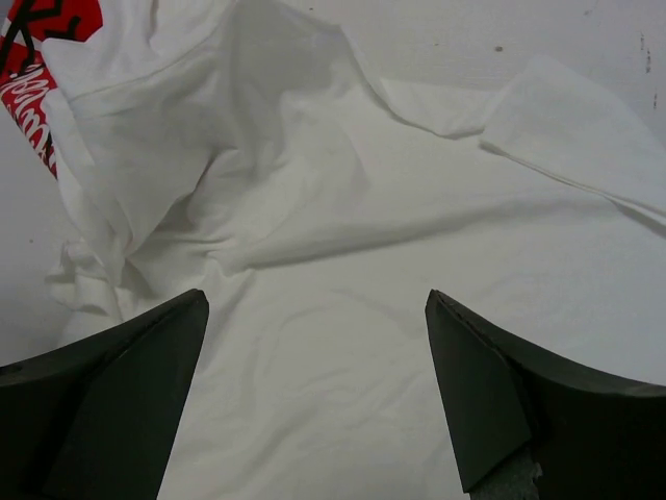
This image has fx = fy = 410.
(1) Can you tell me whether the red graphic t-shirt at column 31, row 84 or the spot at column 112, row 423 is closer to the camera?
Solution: spot at column 112, row 423
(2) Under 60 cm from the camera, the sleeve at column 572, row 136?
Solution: yes
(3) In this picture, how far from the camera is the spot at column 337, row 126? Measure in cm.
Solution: 37.1
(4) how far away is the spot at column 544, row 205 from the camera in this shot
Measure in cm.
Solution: 29.6
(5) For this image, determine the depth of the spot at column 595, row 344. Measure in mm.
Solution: 260
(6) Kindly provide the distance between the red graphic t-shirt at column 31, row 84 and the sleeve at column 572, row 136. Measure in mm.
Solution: 470
